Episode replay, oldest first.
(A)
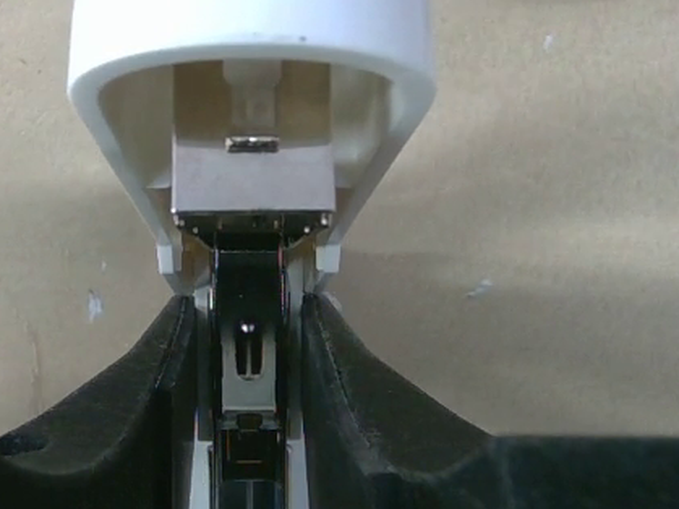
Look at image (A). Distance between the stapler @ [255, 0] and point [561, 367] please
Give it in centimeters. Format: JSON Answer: {"estimate_cm": 12.7}
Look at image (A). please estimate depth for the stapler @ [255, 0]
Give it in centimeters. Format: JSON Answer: {"estimate_cm": 7.5}
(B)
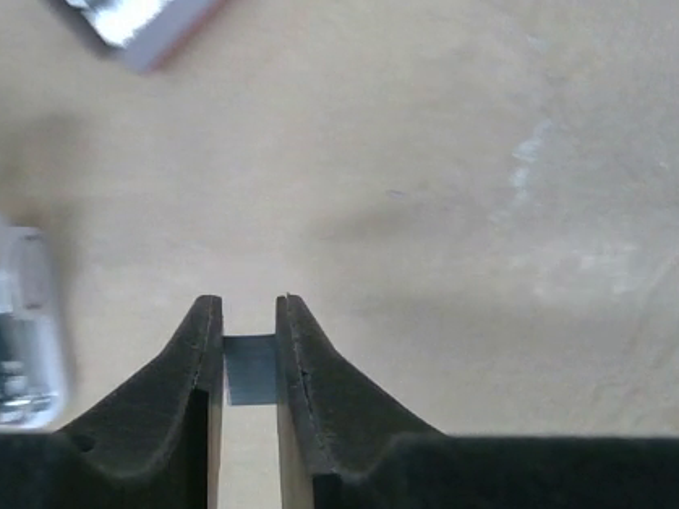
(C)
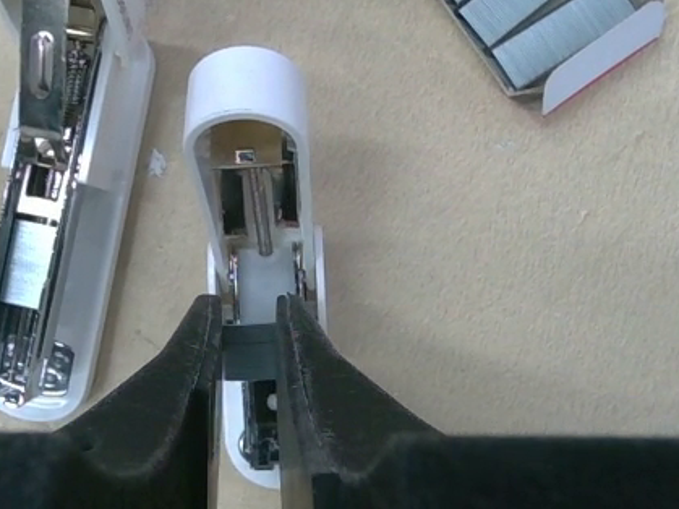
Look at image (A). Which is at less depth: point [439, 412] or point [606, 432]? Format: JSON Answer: {"estimate": "point [439, 412]"}
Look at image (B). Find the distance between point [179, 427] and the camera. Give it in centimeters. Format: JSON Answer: {"estimate_cm": 7.8}
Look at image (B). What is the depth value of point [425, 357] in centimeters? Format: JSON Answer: {"estimate_cm": 21.3}
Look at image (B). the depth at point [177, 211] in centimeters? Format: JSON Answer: {"estimate_cm": 19.6}
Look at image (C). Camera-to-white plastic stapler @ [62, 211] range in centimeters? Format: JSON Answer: {"estimate_cm": 15.6}
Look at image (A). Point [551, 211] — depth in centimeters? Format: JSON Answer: {"estimate_cm": 17.0}
